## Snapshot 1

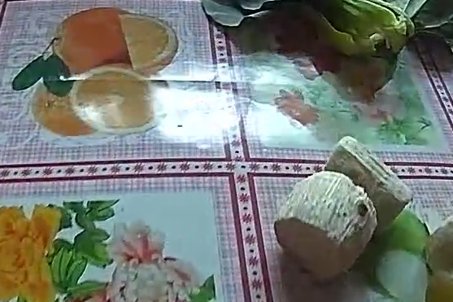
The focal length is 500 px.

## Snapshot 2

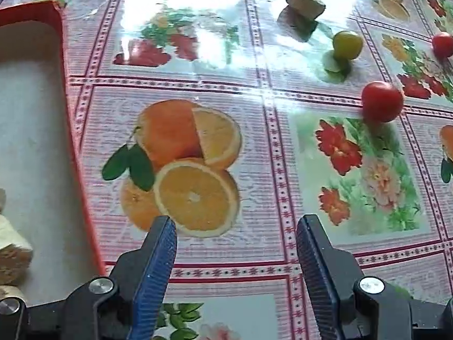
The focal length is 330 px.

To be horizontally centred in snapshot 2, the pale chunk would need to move right.
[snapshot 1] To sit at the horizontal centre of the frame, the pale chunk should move left.
